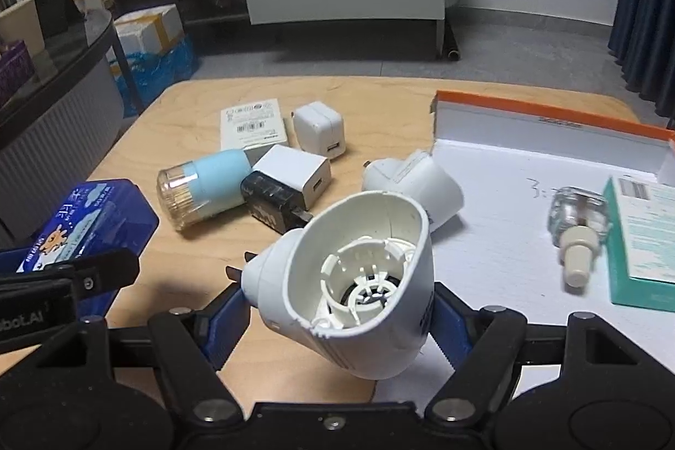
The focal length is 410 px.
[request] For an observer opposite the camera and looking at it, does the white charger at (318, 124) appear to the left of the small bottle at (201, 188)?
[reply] Yes
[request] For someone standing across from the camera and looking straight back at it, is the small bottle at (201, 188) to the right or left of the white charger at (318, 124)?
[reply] Right
